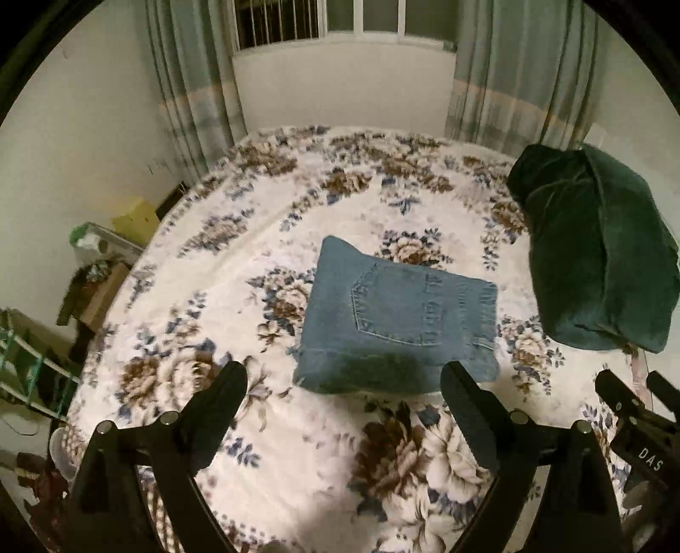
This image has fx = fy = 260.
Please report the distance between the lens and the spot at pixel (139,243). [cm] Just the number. 118.4
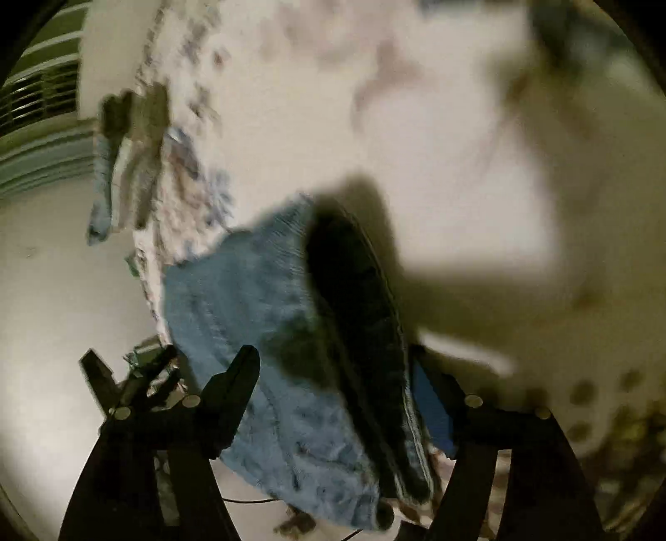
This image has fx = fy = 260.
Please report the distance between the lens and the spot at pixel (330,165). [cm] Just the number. 11.9
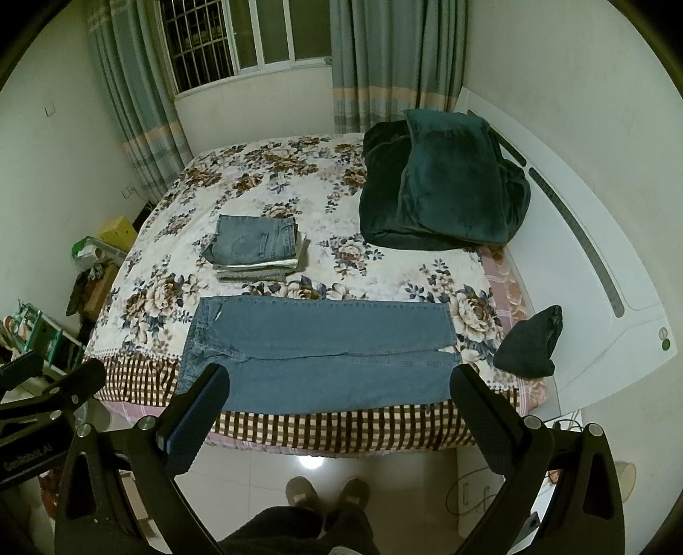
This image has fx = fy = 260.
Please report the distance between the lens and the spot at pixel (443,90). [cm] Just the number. 133.7
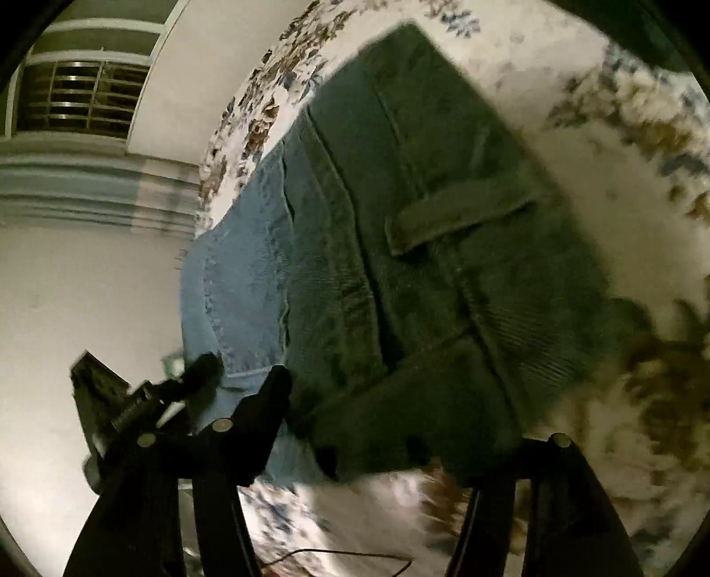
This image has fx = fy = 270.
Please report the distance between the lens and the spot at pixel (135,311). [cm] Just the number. 138.5
